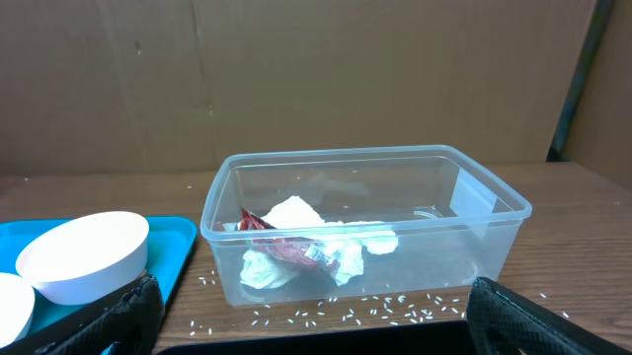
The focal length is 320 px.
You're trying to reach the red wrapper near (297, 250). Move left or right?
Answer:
Looks like left.
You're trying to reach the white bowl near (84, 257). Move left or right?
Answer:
Looks like left.
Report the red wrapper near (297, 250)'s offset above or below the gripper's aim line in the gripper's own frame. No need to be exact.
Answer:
Go 11 centimeters down.
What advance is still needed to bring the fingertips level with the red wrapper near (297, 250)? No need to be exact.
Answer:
The red wrapper near (297, 250): 17 centimeters.
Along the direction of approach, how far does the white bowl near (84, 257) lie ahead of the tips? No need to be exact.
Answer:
It's 22 centimeters.
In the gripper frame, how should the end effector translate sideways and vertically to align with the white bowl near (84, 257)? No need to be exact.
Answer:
You'd move 26 centimeters left and 16 centimeters down.
